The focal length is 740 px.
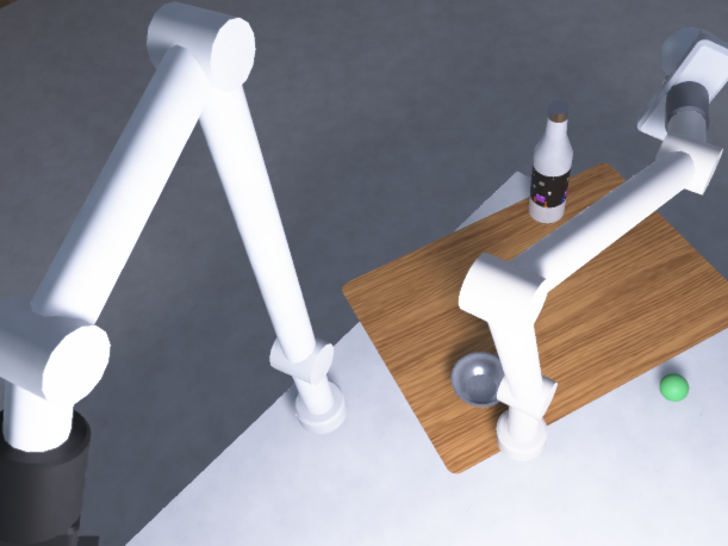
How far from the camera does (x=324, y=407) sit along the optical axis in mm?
1043

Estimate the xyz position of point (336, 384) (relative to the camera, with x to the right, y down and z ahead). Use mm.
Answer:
(-39, 162, 1083)

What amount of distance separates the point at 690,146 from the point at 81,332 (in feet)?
2.034

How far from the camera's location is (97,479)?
1886 millimetres

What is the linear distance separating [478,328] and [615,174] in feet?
1.303

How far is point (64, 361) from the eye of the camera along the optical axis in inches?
18.92

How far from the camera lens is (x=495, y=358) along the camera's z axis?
1078 millimetres

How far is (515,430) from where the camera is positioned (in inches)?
38.41

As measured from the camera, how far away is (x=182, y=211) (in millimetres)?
2386

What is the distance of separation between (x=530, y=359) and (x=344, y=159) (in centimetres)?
177.7

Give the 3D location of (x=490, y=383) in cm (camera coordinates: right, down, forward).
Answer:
(18.5, 16.1, 108.5)

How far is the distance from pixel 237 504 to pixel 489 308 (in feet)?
1.929

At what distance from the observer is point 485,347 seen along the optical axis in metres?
1.125

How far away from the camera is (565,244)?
25.20 inches

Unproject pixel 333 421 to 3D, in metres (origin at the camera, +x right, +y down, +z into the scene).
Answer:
(-0.043, 0.209, 1.051)

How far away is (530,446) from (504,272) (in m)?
0.470

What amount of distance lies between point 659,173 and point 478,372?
0.455 m

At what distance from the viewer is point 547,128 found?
3.632ft
